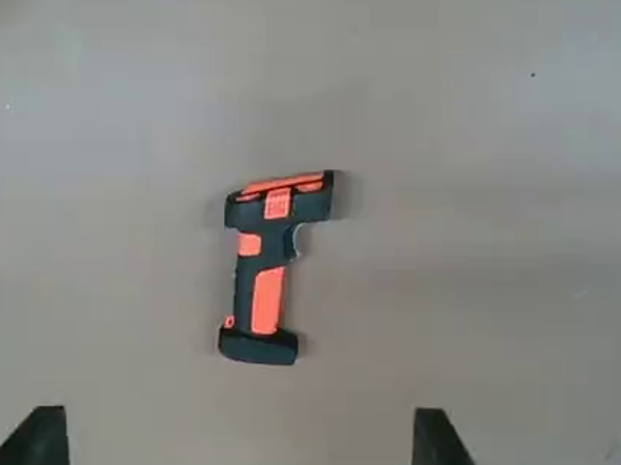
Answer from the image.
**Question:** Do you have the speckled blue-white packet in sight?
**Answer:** Nope.

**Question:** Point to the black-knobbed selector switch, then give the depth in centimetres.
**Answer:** Black-knobbed selector switch not found.

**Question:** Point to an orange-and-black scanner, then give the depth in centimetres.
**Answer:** (268,264), 55.0 centimetres

